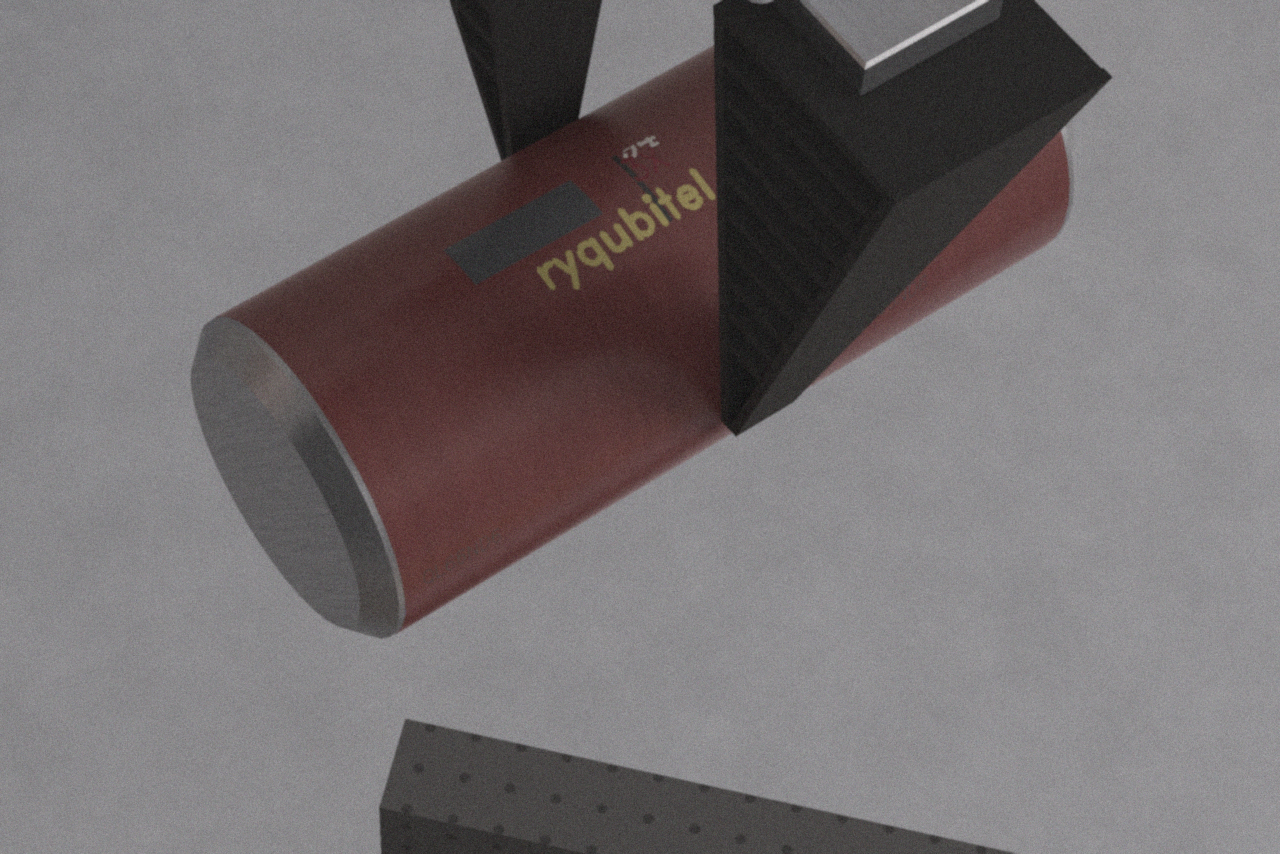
How far is the can at <516, 355> from me, looking through this camera? (Unit: inches) -> About 18.8 inches.
Less than 200 inches from the camera: is that where the spot at pixel <182, 295> is? (yes/no) -> yes
Which one's further back, the spot at pixel <573, 167> or the spot at pixel <854, 232>? -> It would be the spot at pixel <573, 167>.
depth of the spot at pixel <326, 576>
(Unit: inches) -> Estimated at 19.2 inches.
How far from the camera would you say the spot at pixel <386, 418> is? (Unit: inches) -> It's 18.5 inches away.
Find the depth of the spot at pixel <801, 253>. (Unit: inches) -> 17.1 inches from the camera.
